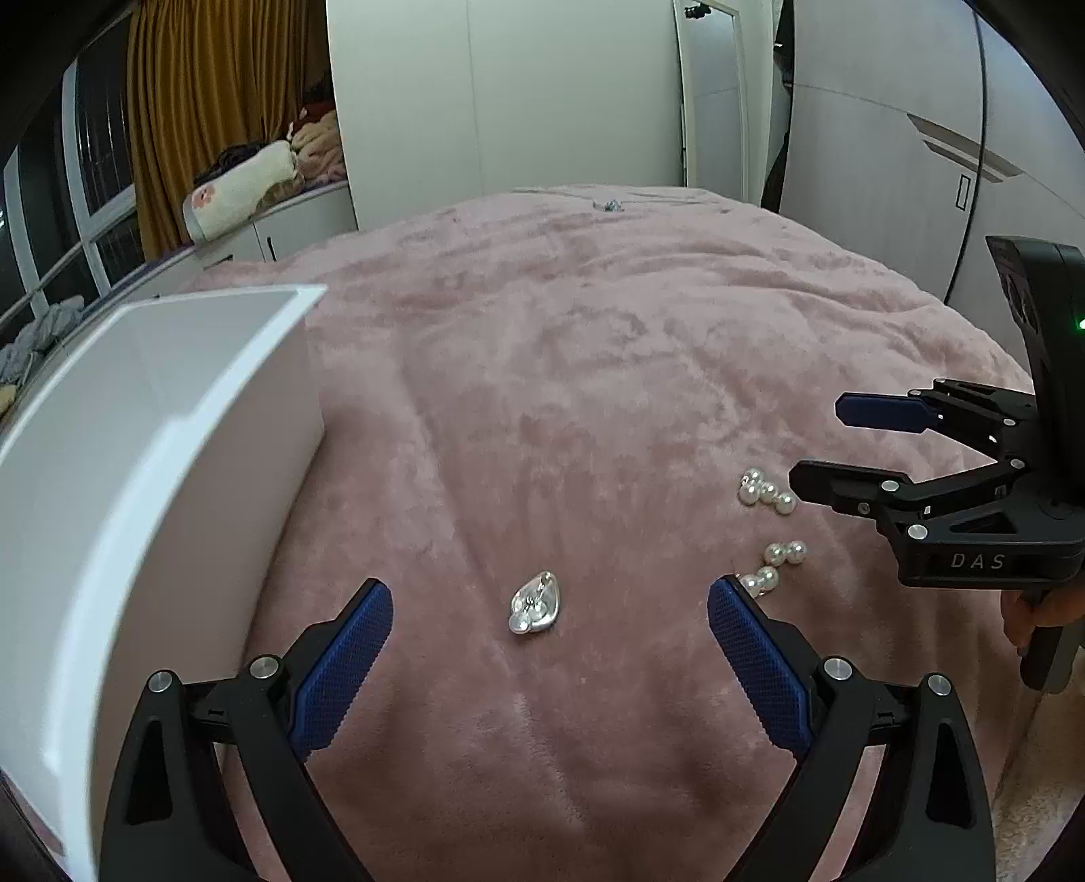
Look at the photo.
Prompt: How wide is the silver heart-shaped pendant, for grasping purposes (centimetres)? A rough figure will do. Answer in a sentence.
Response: I'd put it at 2 centimetres.

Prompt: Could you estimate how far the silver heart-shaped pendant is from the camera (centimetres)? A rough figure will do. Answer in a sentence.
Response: The camera is 16 centimetres from the silver heart-shaped pendant.

